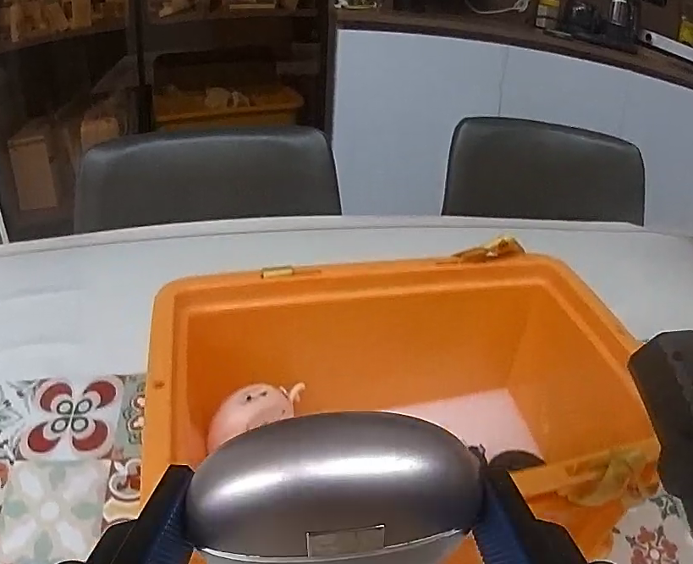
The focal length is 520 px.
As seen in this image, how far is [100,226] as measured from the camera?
0.68 m

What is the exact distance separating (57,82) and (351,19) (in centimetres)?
79.3

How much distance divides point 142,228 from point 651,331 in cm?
68.0

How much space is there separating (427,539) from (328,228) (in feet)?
2.07

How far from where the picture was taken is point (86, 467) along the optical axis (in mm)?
357

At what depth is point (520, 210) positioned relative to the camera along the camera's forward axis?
797mm

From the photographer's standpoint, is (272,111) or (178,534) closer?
(178,534)

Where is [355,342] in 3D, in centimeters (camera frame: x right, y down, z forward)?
(0.7, 4.2, 36.4)

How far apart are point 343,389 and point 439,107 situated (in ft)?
2.96

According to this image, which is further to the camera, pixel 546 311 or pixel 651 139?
pixel 651 139

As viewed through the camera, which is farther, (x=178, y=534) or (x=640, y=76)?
(x=640, y=76)

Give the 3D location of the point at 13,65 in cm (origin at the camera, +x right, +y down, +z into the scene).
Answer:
(-80.9, -56.2, 101.5)

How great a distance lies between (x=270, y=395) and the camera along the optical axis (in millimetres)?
337

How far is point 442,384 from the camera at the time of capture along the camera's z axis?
1.350ft

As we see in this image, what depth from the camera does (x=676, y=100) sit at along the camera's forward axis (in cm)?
120.0

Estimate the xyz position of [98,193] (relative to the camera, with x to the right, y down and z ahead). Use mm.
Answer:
(-348, -132, 671)

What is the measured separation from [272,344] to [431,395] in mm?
149

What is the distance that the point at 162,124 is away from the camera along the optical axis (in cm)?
113.7

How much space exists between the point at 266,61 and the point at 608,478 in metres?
1.61

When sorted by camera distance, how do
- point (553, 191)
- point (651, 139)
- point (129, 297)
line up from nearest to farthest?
point (129, 297), point (553, 191), point (651, 139)

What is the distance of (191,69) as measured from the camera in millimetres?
1401

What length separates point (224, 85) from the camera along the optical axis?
1323 millimetres

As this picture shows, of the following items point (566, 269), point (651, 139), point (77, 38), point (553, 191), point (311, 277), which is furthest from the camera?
point (651, 139)
